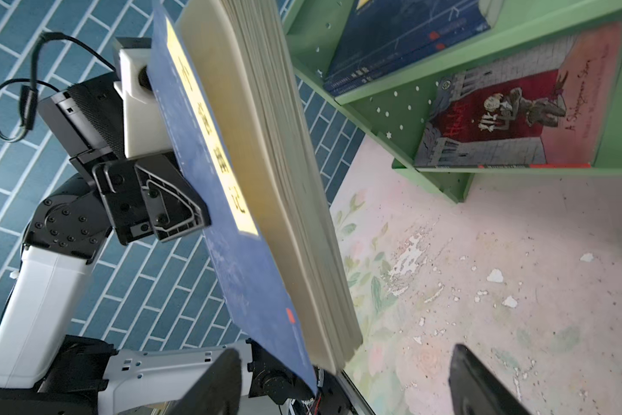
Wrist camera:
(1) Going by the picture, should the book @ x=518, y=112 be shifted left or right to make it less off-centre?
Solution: left
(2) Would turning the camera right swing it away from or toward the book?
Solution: toward
